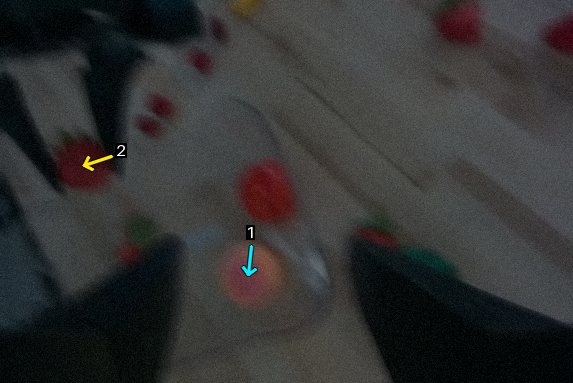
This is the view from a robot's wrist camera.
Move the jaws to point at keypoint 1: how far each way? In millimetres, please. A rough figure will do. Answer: left: 5 mm and down: 117 mm
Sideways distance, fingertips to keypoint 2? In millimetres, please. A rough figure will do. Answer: left: 102 mm
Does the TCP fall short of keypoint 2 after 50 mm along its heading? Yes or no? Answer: yes
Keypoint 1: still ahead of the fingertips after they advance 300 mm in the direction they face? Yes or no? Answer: no
